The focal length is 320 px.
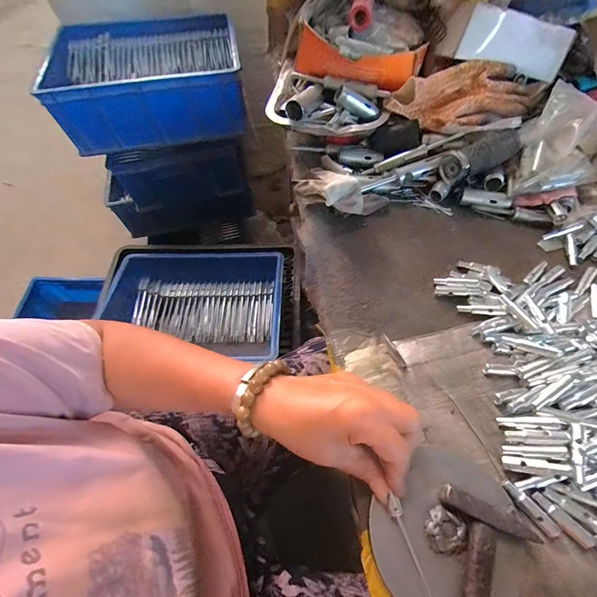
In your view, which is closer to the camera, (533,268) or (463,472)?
(463,472)

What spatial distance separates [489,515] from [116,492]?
30.4 cm

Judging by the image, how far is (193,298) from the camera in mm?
711

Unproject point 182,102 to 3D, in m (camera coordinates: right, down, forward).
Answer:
(-0.242, -0.411, 0.688)

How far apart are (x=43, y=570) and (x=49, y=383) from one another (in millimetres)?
128

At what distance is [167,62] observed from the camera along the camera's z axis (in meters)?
0.87

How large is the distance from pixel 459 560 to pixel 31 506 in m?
0.31

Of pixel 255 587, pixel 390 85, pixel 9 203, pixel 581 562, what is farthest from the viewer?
pixel 9 203

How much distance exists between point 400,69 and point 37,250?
1.32m

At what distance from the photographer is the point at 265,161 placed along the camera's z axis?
4.318ft

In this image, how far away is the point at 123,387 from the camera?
1.041 ft

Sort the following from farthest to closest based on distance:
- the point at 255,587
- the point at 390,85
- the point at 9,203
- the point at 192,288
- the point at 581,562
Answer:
the point at 9,203 → the point at 192,288 → the point at 390,85 → the point at 255,587 → the point at 581,562

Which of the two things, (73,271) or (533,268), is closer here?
(533,268)

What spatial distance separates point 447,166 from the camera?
17.26 inches

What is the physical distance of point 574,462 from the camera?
270 mm

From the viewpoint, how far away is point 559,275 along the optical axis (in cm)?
39.5

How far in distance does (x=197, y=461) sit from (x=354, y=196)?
1.321ft

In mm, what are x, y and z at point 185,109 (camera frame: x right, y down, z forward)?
(-240, -404, 703)

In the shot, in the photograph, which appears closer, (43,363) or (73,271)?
(43,363)

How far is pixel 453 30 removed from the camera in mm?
466

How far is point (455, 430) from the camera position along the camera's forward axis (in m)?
0.31

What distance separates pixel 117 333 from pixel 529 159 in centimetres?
57.3

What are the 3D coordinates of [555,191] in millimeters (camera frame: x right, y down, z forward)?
(354, -147, 425)
